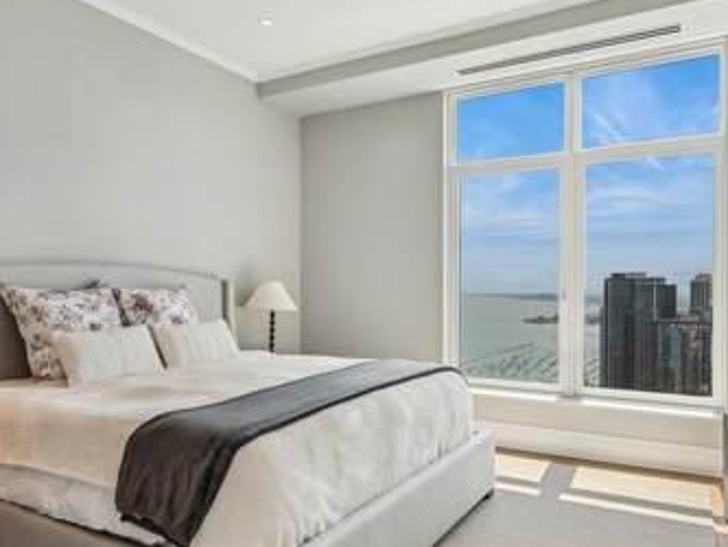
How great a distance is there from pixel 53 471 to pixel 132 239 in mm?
2084

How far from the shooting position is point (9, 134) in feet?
10.6

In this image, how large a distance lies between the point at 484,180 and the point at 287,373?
2.65 m

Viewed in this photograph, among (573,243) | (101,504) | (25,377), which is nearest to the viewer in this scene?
(101,504)

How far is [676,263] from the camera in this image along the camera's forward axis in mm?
4100

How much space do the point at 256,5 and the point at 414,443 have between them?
2827mm

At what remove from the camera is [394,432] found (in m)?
2.43

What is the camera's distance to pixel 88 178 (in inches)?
144

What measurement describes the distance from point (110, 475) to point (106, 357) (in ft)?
3.41

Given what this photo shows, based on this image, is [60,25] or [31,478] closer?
[31,478]

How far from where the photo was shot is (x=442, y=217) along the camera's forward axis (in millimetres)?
4898

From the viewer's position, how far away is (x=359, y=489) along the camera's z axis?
2143mm

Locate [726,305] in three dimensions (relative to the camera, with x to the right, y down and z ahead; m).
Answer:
(2.35, 0.21, 3.84)

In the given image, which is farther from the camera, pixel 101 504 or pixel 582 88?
pixel 582 88

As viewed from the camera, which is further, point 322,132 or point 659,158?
point 322,132

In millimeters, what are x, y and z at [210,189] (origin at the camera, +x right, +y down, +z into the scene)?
(-1164, -632, 4552)

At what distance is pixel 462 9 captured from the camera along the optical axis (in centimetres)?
386

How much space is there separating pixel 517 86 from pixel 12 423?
4086 mm

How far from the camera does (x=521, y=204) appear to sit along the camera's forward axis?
470 centimetres

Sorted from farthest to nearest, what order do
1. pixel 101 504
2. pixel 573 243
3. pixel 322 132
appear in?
pixel 322 132 > pixel 573 243 > pixel 101 504

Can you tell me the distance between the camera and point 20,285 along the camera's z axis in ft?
10.4

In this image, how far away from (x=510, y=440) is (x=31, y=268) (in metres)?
3.38

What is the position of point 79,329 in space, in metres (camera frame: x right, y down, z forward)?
(-1.44, 0.29, 2.99)
